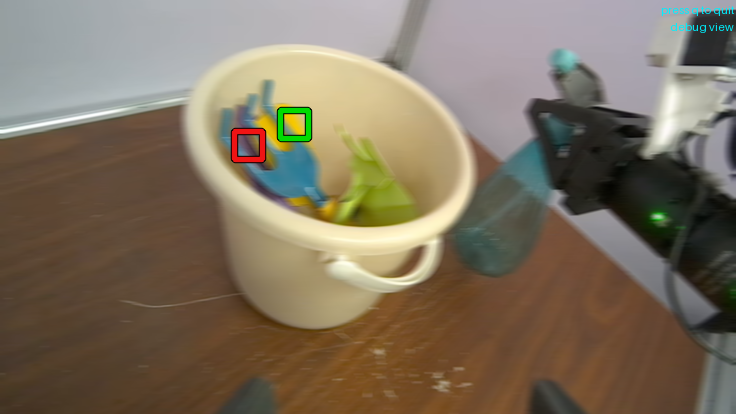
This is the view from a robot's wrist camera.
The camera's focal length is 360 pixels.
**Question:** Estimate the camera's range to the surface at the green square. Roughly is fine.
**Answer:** Around 34 centimetres.

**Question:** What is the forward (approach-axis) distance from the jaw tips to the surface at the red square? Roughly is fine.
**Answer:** Around 22 centimetres.

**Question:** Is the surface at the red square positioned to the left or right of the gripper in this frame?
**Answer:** Left.

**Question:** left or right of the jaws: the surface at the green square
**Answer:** Left.

